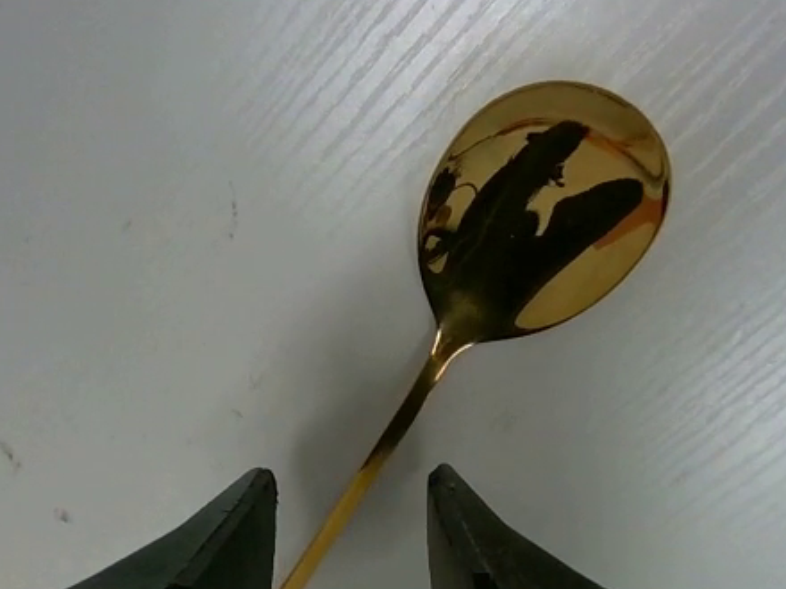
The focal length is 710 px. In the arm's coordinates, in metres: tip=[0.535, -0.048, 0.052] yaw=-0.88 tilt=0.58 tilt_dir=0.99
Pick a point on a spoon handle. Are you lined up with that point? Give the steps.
Spoon handle: pixel (445, 350)
Where the gripper would land: (369, 445)
Error right in the picture ≈ 0.018 m
Error up in the picture ≈ 0.024 m
Picture right, in the arm's axes = (cos(yaw), sin(yaw)) = (cos(-0.88), sin(-0.88)) = (0.637, -0.771)
Picture up, in the arm's axes = (-sin(yaw), cos(yaw)) = (0.771, 0.637)
Move = error right × picture right + error up × picture up = 0.018 × (0.637, -0.771) + 0.024 × (0.771, 0.637) = (0.030, 0.001) m
Target = tip + move = (0.535, -0.048) + (0.030, 0.001) = (0.565, -0.047) m
Distance to move = √(0.030² + 0.001²) = 0.030 m
Lined up (within 0.02 m)? 0.030 ≥ 0.02, so no
